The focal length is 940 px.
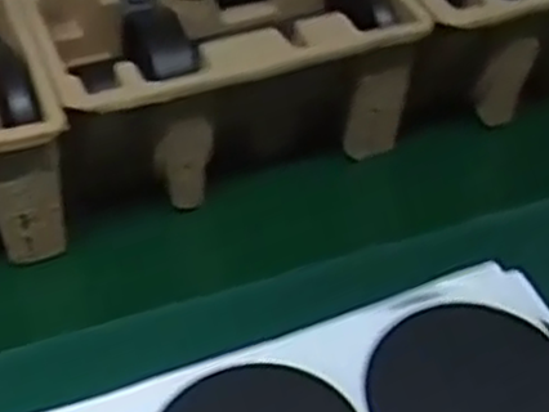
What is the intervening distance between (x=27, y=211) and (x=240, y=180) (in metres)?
0.15

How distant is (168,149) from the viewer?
57.0 cm

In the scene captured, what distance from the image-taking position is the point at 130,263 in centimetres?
59.5

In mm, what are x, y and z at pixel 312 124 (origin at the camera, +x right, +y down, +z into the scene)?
(25, -54, 624)

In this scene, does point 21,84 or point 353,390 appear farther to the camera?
point 21,84

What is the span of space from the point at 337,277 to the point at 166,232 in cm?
13.2

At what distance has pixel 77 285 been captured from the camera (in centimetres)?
57.6

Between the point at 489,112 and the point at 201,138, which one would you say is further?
the point at 489,112

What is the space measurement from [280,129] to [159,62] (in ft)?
0.35

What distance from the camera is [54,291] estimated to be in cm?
57.2

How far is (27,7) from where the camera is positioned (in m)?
0.57

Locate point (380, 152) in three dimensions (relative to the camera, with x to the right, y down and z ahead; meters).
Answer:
(0.073, -0.037, 0.639)

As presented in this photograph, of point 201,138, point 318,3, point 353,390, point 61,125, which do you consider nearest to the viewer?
point 353,390

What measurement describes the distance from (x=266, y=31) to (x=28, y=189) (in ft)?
0.54

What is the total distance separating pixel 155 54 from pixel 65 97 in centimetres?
6.4

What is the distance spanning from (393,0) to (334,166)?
12.4 centimetres

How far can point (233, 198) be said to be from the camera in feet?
2.07

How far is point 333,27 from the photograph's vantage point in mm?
558

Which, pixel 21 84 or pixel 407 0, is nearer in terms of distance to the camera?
pixel 21 84

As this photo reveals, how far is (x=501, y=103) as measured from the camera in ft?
2.15

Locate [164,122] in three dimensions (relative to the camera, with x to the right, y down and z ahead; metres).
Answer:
(-0.064, -0.048, 0.548)

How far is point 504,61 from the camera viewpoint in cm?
62.9

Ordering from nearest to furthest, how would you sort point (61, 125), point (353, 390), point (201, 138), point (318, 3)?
point (353, 390)
point (61, 125)
point (201, 138)
point (318, 3)
